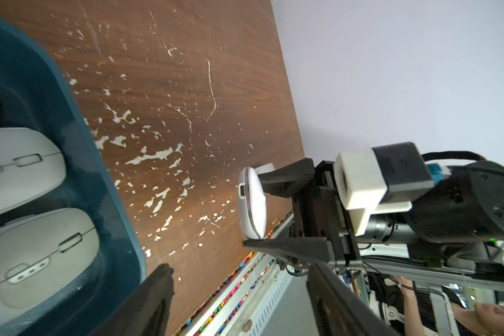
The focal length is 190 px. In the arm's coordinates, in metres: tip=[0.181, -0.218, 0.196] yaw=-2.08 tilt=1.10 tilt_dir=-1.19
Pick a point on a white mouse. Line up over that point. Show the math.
White mouse: at (15, 163)
Spot straight below the gripper: (131, 253)
Offset right in the image ≈ -0.083 m
Offset up in the image ≈ 0.064 m
Image right, in the arm's axes = (cos(yaw), sin(yaw)) = (cos(-2.08), sin(-2.08)) = (-0.487, -0.873)
Image up, in the arm's axes = (-sin(yaw), cos(yaw)) = (0.873, -0.487)
Move = offset right · image right + offset up · image up = -0.083 · (-0.487, -0.873) + 0.064 · (0.873, -0.487) = (0.096, 0.041) m
Goal = tip + move = (0.181, -0.218) + (0.096, 0.041) = (0.277, -0.177) m
Length of the move = √(0.096² + 0.041²) = 0.104 m
Lined up already (within 0.02 m)? 0.104 ≥ 0.02, so no
